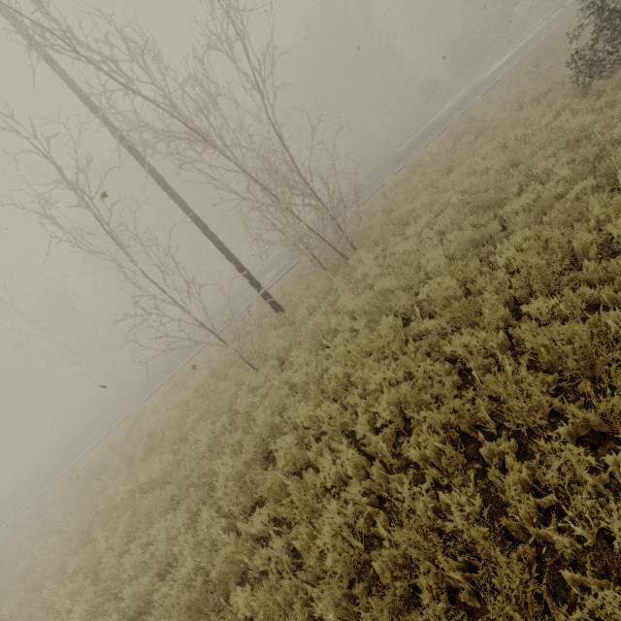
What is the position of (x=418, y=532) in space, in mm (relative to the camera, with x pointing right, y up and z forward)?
(1177, -2411, 3377)

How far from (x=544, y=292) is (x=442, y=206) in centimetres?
554

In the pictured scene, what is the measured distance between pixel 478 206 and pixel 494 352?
17.1 feet

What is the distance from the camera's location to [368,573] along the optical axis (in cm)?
363

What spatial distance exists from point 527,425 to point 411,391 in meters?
1.40

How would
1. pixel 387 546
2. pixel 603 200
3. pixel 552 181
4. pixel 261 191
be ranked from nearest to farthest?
pixel 387 546 → pixel 603 200 → pixel 552 181 → pixel 261 191

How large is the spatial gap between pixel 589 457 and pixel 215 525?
218 inches

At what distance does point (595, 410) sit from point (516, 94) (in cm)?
1541

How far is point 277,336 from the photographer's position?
32.6 ft

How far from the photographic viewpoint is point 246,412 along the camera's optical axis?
7.58 m

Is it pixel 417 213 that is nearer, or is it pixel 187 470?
pixel 187 470

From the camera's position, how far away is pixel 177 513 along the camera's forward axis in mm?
6062

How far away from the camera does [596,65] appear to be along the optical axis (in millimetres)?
8539

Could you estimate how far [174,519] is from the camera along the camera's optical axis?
5980mm

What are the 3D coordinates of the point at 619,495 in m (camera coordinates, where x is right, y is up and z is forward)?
(2.77, -1.66, 2.79)

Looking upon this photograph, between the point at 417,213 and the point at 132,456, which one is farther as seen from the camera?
the point at 132,456

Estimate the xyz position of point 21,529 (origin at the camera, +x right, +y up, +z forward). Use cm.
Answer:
(-1095, -830, 1177)

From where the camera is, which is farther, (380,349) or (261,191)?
(261,191)

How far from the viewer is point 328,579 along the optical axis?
136 inches

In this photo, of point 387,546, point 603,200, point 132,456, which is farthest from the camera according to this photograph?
point 132,456
